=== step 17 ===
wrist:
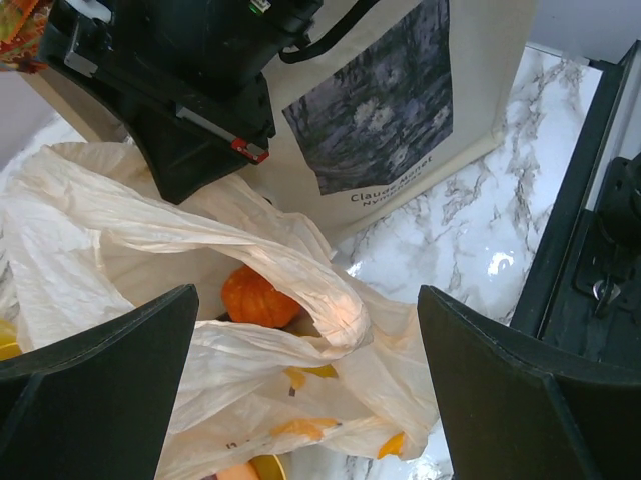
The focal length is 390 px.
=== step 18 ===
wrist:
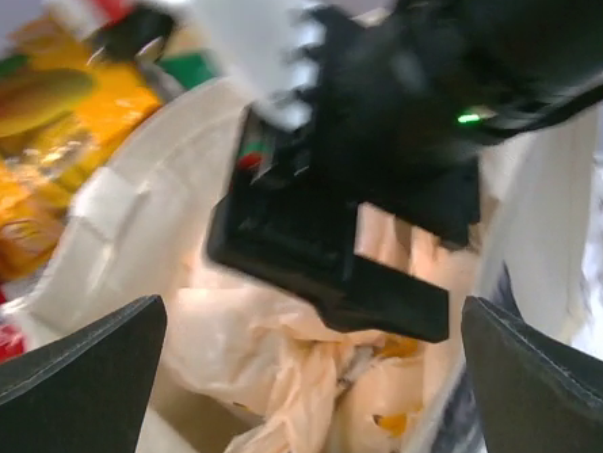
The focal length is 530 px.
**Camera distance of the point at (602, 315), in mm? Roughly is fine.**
474 mm

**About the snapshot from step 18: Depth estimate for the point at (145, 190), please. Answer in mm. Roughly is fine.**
333 mm

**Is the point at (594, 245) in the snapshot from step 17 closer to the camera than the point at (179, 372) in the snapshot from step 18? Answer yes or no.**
no

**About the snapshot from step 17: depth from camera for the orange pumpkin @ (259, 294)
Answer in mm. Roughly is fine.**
345 mm

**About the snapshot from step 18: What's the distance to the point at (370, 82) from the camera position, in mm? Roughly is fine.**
165 mm

